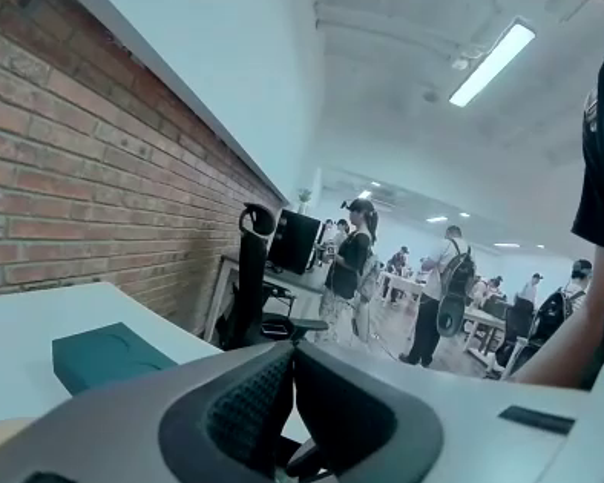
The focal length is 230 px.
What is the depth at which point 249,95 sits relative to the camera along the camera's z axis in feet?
3.32

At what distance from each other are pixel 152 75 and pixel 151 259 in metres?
0.74

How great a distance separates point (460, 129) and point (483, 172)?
74.2 cm

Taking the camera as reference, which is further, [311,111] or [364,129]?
[364,129]

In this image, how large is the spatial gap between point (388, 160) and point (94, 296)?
345.4cm

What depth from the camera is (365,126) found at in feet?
10.13

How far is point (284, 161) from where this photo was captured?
209.3 centimetres

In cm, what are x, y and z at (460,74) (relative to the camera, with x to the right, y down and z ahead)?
(169.5, -171.6, 182.4)

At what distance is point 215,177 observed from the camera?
4.098ft

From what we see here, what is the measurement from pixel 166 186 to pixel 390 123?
10.615ft

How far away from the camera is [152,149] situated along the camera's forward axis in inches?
28.31

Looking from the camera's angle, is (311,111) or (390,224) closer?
(311,111)

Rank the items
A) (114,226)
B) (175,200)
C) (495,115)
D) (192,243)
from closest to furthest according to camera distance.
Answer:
(114,226)
(175,200)
(192,243)
(495,115)

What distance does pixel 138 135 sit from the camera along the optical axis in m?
0.63

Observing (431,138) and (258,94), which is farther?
(431,138)

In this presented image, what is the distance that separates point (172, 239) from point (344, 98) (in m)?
3.18

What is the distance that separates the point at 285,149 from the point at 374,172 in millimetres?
1671

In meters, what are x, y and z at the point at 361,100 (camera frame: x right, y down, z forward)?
(0.885, -2.050, 2.997)

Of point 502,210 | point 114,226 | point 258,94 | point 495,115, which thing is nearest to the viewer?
point 114,226

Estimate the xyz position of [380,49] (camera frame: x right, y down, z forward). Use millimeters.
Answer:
(854, -1985, 1914)

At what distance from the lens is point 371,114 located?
10.006 ft

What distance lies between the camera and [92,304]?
49.4 cm

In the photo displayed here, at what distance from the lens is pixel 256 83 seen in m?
1.04
